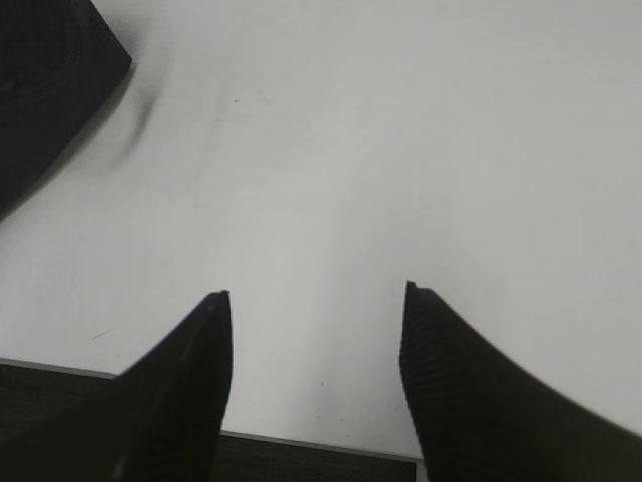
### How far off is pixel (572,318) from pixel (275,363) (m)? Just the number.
0.21

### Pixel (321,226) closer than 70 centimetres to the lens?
Yes.

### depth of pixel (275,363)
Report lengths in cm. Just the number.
34

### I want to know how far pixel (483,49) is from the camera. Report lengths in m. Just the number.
0.52

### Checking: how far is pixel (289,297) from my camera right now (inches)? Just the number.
14

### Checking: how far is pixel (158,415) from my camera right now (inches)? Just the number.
3

